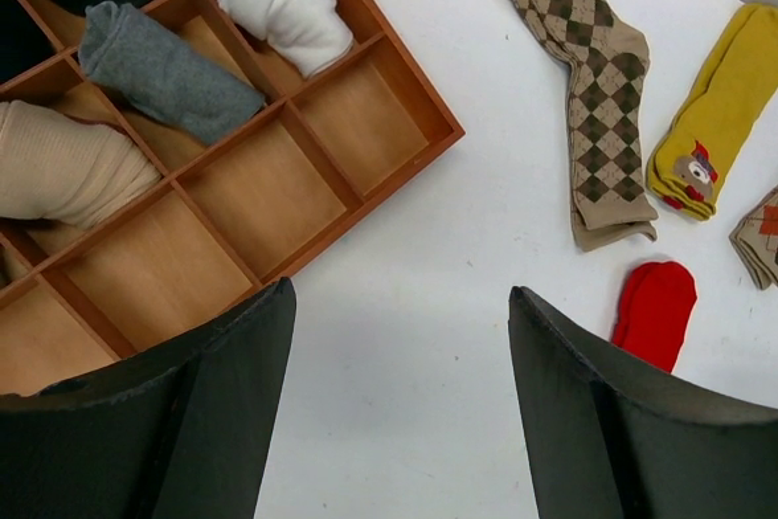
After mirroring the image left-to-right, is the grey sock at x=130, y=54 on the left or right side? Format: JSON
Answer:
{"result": "right"}
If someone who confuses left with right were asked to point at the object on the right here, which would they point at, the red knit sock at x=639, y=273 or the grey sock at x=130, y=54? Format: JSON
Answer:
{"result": "the grey sock"}
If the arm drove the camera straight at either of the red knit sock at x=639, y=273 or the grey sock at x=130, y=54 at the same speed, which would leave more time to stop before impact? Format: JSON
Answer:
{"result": "the red knit sock"}
